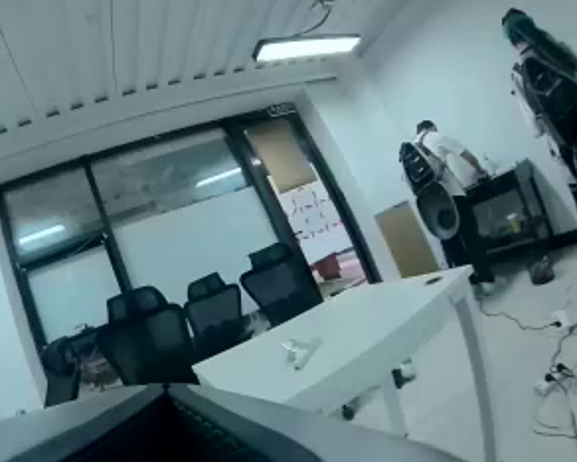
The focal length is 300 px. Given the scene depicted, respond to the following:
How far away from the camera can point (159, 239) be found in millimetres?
2426

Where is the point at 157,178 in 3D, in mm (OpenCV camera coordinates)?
(-1199, -510, 2585)

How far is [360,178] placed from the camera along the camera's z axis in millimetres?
3298

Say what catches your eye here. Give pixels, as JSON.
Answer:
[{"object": "table", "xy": [402, 308]}]

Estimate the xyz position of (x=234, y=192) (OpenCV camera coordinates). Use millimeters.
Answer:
(-516, -382, 2917)

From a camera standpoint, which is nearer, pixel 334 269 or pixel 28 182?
pixel 28 182

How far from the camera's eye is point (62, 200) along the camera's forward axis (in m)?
2.087

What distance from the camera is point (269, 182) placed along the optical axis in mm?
3110

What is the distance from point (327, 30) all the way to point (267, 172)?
155.1 centimetres

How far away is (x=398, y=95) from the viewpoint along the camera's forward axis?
3277 mm

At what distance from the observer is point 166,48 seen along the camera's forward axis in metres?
1.960

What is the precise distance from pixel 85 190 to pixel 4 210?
0.792m

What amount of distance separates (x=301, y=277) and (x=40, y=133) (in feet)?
7.811

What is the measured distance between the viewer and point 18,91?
1397mm

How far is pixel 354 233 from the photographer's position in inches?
133.32

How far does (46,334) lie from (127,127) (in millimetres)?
1947

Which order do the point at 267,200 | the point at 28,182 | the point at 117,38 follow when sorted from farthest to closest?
the point at 267,200, the point at 28,182, the point at 117,38

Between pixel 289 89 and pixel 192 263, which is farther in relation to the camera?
pixel 289 89
